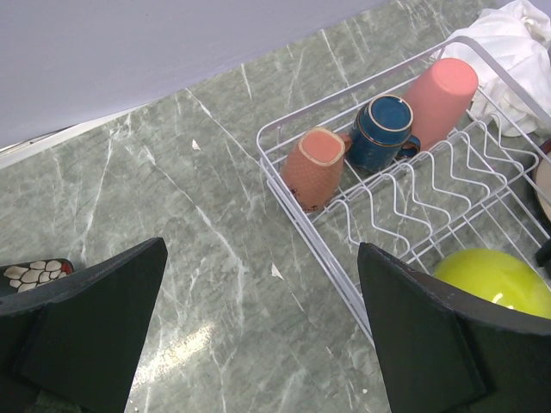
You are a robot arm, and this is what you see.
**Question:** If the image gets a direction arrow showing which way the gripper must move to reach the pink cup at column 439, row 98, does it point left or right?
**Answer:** right

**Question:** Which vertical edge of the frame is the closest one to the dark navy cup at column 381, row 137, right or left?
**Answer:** right

